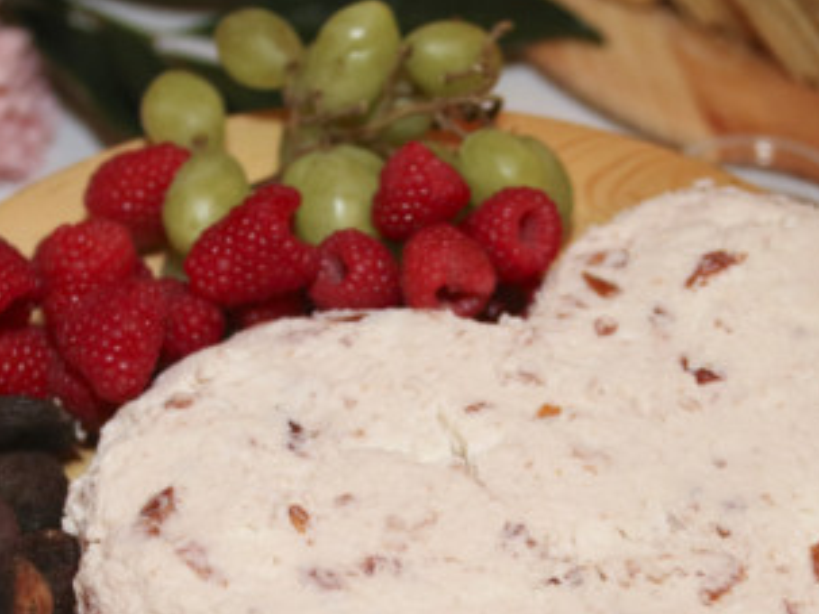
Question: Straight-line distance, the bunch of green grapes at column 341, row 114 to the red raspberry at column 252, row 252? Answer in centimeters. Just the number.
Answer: 8.3

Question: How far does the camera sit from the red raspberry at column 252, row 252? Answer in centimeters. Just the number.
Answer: 56.0

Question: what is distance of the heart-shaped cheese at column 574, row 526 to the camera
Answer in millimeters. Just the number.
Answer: 514

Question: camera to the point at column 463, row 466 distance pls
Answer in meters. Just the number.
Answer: 0.530

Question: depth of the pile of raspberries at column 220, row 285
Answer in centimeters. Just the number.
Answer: 56.5

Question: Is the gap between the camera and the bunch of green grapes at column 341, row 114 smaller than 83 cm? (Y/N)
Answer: Y

